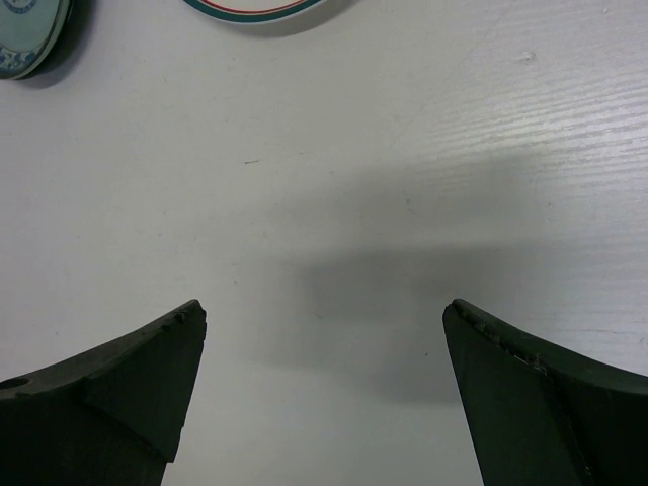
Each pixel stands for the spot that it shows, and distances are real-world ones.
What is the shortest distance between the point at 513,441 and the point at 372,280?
125 mm

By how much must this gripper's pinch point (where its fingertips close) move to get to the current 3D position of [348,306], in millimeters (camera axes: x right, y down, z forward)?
(16, 7, 74)

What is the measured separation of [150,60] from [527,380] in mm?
269

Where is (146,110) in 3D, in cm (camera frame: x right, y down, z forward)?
(-11.5, -9.2, 25.8)

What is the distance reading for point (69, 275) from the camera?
32.1 centimetres

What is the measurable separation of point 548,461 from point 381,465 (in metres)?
0.174

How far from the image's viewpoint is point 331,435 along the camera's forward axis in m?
0.243

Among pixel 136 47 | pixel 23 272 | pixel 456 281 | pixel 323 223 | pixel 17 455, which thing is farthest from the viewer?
pixel 23 272

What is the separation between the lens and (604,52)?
0.156 meters

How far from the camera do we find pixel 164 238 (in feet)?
0.889

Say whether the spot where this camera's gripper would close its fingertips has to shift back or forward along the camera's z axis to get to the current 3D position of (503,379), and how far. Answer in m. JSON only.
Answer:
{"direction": "back", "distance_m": 0.050}

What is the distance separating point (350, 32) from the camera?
19.5 centimetres

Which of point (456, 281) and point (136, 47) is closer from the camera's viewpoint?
point (456, 281)

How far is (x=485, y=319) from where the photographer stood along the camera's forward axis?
0.117 m

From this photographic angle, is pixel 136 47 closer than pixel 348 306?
No

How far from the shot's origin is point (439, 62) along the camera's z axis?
18.1cm

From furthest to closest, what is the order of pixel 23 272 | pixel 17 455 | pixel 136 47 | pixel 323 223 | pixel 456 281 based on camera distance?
pixel 23 272 → pixel 136 47 → pixel 323 223 → pixel 456 281 → pixel 17 455

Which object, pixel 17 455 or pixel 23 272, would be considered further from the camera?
pixel 23 272

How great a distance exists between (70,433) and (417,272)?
16.3 centimetres

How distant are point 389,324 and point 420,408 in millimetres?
49

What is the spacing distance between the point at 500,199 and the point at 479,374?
0.096 m

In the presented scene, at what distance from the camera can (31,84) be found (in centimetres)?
30.0

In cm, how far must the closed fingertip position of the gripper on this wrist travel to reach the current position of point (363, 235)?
7.4

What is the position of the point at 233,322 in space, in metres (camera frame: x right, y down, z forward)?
(-0.058, 0.046, 0.259)

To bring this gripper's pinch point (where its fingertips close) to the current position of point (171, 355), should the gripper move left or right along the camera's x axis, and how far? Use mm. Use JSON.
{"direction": "left", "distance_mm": 42}

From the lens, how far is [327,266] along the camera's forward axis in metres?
0.224

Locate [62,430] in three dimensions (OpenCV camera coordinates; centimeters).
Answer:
(-4.5, 3.1, 7.0)
